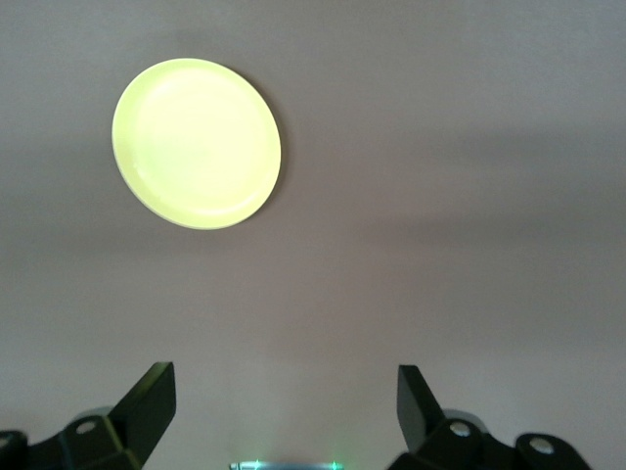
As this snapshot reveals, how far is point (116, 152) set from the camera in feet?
1.370

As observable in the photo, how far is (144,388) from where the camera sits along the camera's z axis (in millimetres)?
127

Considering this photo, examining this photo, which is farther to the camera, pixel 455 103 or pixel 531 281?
pixel 531 281

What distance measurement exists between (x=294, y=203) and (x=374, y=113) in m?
0.136

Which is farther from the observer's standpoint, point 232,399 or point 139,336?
point 232,399

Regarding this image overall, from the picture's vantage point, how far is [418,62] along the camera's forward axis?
389 mm

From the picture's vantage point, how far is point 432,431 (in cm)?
10.8

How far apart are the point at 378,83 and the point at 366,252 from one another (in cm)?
19.8

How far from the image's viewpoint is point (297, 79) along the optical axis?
0.399 metres

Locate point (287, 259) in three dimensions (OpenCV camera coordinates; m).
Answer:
(-0.036, 0.030, 0.486)

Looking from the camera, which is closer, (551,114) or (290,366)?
(551,114)

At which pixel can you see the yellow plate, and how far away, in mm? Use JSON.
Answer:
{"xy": [197, 143], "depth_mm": 426}

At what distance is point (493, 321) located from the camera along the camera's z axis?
1.688ft

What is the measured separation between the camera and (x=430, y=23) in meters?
0.374

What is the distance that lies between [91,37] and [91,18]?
1.8 centimetres

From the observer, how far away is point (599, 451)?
1.993 feet

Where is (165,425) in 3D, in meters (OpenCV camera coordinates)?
(-0.055, 0.070, 0.139)

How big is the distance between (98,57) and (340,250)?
1.125 ft
